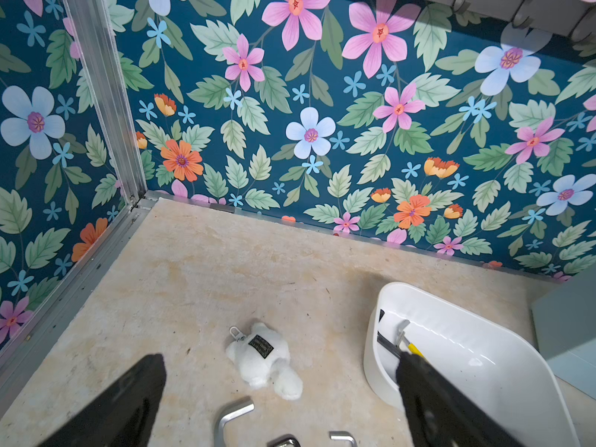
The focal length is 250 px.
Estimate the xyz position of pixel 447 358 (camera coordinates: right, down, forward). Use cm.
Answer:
(23.7, 20.1, 40.7)

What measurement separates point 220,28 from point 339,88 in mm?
199

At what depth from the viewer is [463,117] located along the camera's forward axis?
1.391ft

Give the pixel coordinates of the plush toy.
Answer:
(263,362)

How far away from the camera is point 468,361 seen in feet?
1.347

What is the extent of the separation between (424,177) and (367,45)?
0.245 metres

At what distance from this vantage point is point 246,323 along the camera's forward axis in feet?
1.236

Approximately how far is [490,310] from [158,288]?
0.615 meters

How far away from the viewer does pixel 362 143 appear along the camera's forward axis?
0.461 meters

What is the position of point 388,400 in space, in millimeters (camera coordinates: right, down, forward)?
(117, 215, 327)

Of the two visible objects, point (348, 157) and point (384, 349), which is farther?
point (348, 157)

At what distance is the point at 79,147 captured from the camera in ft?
1.297

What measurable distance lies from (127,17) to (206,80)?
0.431 ft

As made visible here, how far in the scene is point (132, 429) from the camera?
0.073 m

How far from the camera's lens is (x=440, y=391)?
78mm

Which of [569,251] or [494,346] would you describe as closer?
[494,346]

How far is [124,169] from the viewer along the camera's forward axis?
19.20 inches

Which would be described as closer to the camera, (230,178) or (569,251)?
(230,178)
